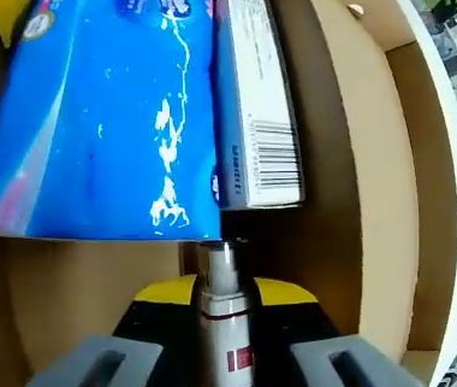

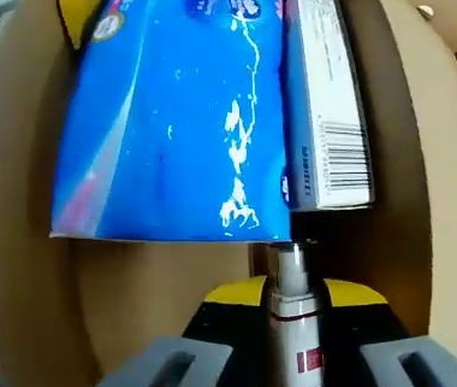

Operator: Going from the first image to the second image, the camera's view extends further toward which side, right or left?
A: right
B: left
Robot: B
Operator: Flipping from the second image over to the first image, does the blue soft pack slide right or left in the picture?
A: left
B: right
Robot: A
